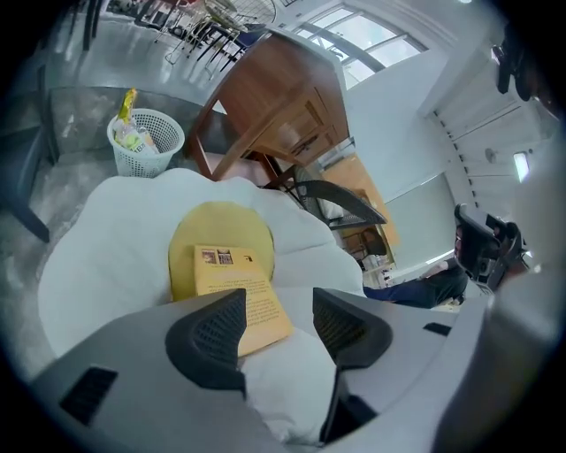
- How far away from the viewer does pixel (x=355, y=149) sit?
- Estimated at 2270 mm.
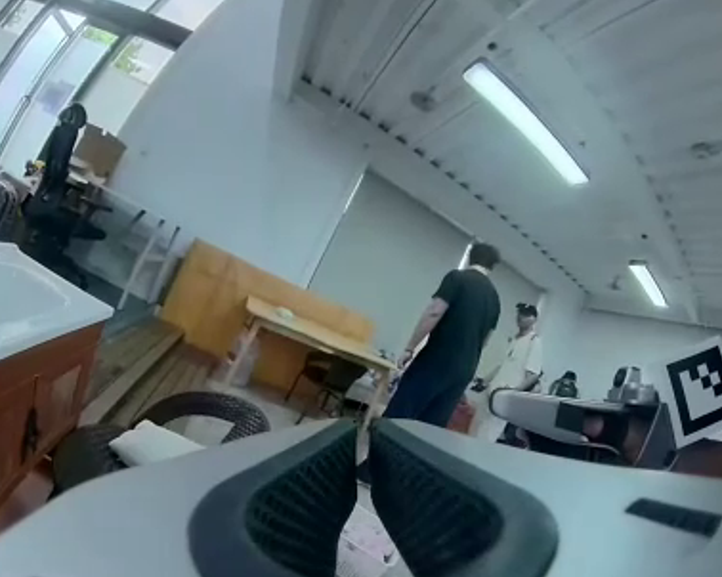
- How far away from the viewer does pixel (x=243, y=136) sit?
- Estimated at 2578 mm.
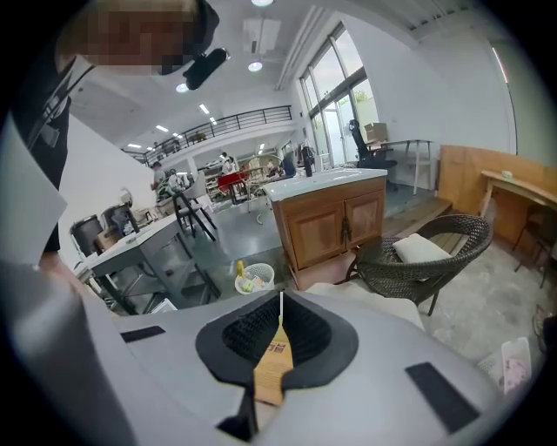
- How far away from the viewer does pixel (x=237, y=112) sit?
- Estimated at 4806 mm.
